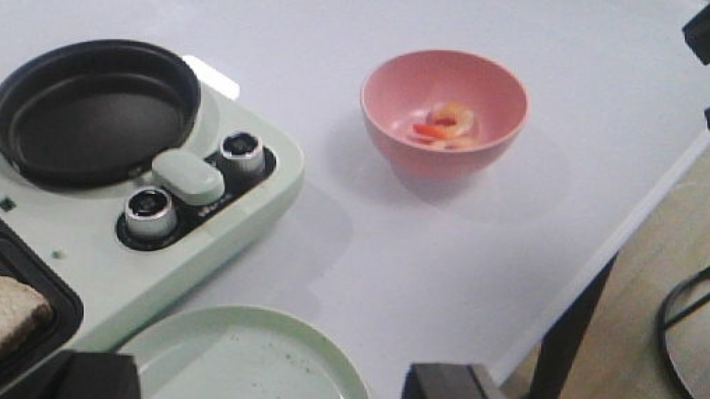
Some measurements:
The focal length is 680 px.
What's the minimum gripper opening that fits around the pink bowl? 129 mm
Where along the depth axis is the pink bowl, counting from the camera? 607 mm
